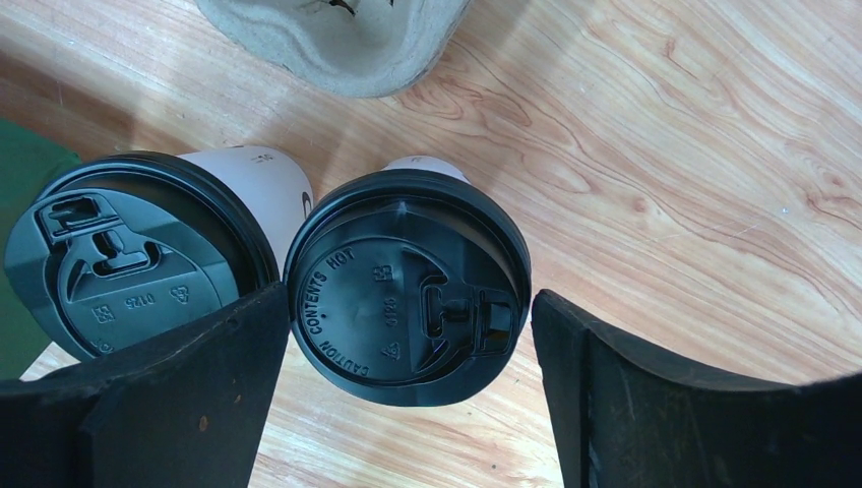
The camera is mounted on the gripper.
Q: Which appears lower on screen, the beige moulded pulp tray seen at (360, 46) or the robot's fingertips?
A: In the image, the robot's fingertips appear lower than the beige moulded pulp tray seen at (360, 46).
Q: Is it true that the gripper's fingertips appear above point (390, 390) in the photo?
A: Yes.
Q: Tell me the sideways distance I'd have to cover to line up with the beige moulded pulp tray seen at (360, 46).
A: From here, 2.1 centimeters left.
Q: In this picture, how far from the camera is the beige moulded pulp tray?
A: I'd say 17.3 centimeters.
